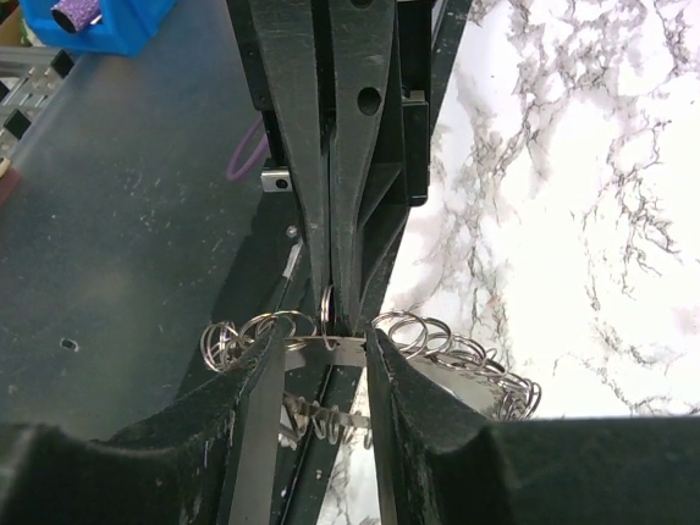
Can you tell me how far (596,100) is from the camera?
0.491 metres

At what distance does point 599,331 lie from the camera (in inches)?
14.88

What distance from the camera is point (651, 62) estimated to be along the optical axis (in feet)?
1.645

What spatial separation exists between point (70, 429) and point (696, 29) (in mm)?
737

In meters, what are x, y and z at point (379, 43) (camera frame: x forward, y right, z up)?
(0.159, 0.010, 0.072)

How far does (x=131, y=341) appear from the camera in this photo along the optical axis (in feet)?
1.480

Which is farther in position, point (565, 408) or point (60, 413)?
point (60, 413)

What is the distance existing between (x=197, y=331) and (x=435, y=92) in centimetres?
36.0

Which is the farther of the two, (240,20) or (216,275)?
(216,275)

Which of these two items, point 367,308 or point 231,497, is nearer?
point 231,497

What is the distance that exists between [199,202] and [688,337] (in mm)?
466

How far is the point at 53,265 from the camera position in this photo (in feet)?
1.690

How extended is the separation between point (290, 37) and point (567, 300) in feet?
1.065

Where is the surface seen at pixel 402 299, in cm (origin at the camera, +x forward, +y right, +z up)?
(42.3, 4.6, -3.3)

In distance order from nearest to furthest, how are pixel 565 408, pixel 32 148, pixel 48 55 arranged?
pixel 565 408, pixel 32 148, pixel 48 55

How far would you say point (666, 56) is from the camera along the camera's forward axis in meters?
0.502

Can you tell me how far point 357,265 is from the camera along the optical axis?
177 mm

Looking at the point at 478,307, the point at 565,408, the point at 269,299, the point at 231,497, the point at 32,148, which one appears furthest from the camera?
the point at 32,148

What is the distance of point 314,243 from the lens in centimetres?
16.7

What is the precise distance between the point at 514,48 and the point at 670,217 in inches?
10.28

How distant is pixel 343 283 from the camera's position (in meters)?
0.167

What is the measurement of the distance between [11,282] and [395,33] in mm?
531

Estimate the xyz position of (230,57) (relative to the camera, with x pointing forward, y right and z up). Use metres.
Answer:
(0.633, -0.158, 0.269)
